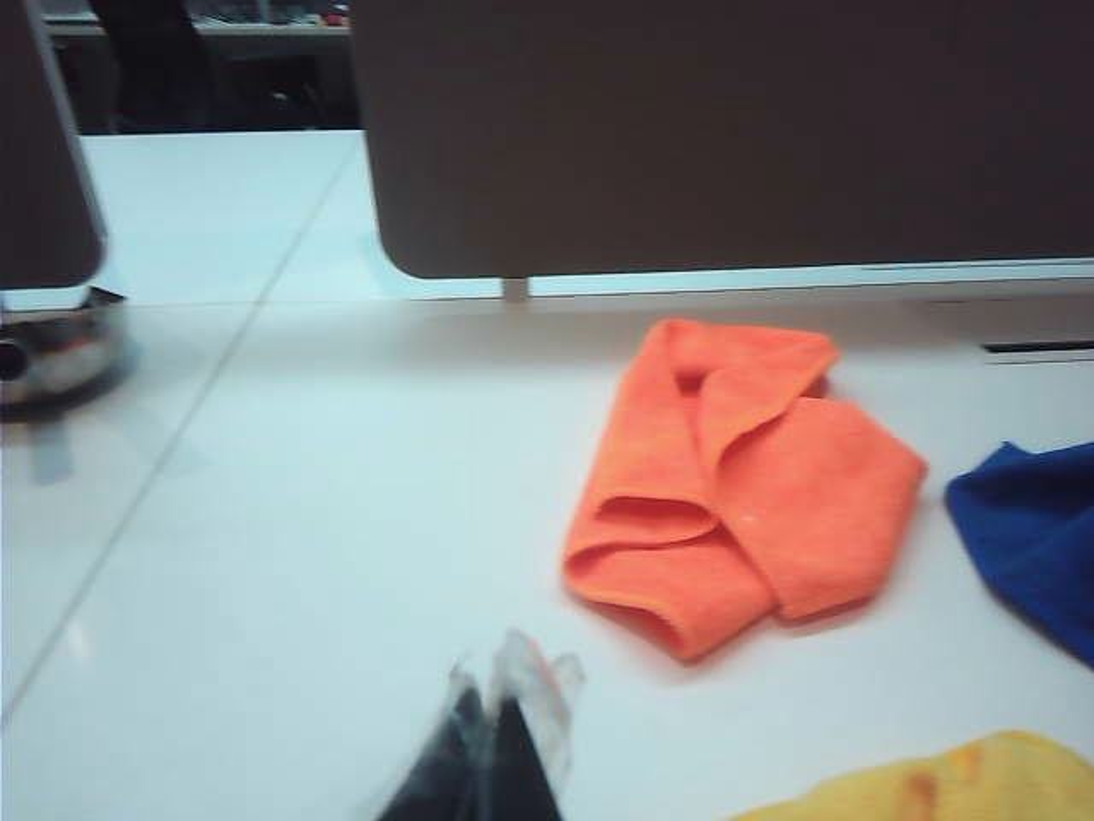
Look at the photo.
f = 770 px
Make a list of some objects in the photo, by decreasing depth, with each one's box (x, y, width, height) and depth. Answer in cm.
- blue cloth: [945, 443, 149, 226]; 36.7 cm
- orange cloth: [564, 320, 361, 340]; 36.3 cm

